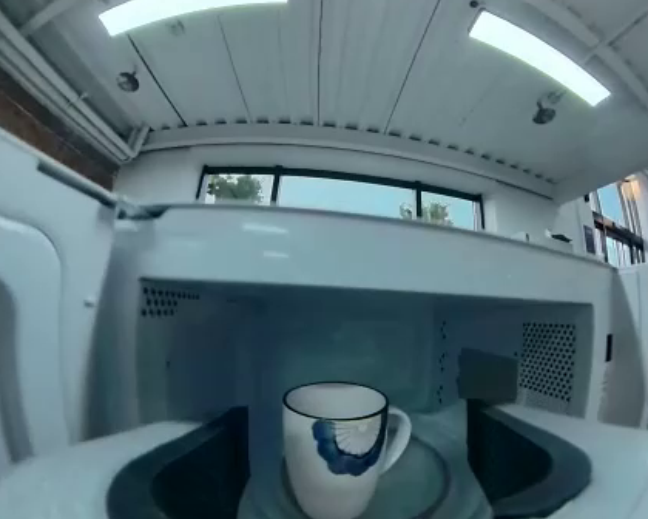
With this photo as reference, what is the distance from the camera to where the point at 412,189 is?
2698 mm

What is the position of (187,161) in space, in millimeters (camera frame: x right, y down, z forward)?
(-1572, -1157, 2503)

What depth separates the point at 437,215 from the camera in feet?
8.614

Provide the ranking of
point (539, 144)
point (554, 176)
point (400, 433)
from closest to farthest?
point (400, 433), point (539, 144), point (554, 176)

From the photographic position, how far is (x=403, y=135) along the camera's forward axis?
2378 mm

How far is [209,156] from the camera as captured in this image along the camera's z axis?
2564 mm

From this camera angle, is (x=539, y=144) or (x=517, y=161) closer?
(x=539, y=144)

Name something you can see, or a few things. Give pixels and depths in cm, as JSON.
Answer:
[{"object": "white cup", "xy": [338, 450], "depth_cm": 11.4}]

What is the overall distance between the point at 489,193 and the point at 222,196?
10.555 ft

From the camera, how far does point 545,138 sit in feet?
5.829

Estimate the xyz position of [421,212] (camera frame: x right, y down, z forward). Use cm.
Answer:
(114.4, -58.5, 262.5)

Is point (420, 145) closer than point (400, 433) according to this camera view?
No

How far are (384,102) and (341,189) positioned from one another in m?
1.023

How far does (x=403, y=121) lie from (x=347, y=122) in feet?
1.866

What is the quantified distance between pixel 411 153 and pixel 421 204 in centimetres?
61.4

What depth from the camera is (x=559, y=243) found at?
186.2 cm

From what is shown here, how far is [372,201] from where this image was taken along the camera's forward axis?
2.656 metres

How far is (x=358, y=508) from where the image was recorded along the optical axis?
11.0 cm
